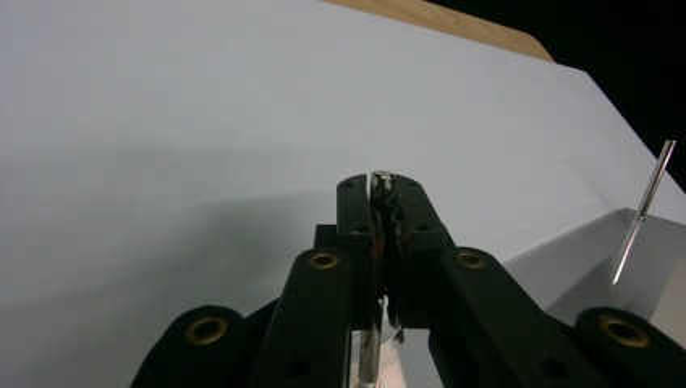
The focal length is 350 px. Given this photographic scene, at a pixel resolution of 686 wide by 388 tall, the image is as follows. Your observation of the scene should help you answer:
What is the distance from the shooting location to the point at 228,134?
144 mm

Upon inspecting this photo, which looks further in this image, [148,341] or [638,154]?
[638,154]

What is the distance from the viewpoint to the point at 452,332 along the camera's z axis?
70 millimetres

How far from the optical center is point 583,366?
0.158ft

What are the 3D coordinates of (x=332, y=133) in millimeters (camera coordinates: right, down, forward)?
(-5, -30, 175)

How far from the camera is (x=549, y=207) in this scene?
0.24m

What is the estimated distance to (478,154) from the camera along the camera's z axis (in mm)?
234

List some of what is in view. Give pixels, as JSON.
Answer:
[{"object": "thin metal pin", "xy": [382, 178]}]

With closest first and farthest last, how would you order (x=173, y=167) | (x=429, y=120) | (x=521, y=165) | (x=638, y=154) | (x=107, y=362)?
(x=107, y=362), (x=173, y=167), (x=429, y=120), (x=521, y=165), (x=638, y=154)

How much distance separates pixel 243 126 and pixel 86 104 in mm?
55

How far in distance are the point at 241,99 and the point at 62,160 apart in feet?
0.24

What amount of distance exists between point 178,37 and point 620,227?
1.116 ft

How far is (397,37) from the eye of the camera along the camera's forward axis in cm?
26.6

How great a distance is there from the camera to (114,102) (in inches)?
4.98

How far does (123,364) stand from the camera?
0.09m

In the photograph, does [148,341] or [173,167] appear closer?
[148,341]

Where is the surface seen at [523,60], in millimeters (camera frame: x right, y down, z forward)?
(204, -151, 395)

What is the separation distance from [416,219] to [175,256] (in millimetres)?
76
